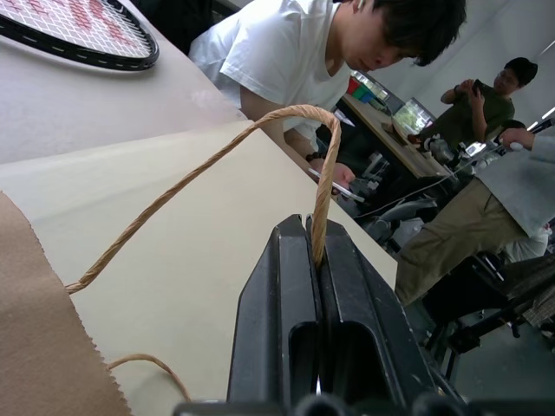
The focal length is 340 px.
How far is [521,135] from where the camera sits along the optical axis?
1132 millimetres

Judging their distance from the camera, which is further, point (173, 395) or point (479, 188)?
point (479, 188)

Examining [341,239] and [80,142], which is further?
[80,142]

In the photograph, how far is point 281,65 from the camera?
2.375 ft

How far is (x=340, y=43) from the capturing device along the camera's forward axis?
772 millimetres

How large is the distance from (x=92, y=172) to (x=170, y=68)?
32.1 cm

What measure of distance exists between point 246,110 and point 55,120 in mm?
491

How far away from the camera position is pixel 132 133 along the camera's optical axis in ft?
1.211

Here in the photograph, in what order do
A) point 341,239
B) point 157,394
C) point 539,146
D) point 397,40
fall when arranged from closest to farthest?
1. point 341,239
2. point 157,394
3. point 397,40
4. point 539,146

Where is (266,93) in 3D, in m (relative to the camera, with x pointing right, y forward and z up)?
(-0.022, 0.736, 0.250)

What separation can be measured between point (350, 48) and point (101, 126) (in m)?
0.594

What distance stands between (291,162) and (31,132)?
0.436 m

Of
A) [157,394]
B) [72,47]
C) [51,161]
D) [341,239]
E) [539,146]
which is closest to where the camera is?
[341,239]

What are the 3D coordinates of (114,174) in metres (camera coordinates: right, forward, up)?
(-0.148, 0.312, 0.032)

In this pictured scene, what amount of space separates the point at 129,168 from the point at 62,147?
5.9 cm

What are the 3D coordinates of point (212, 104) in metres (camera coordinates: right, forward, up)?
(-0.108, 0.572, 0.176)

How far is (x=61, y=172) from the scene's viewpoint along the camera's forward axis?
10.83 inches

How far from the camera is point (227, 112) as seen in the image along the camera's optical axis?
1.976 feet

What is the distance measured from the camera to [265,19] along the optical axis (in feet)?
2.278

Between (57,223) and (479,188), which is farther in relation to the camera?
(479,188)

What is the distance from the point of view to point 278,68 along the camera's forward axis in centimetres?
72.3

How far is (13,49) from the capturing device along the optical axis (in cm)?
32.6
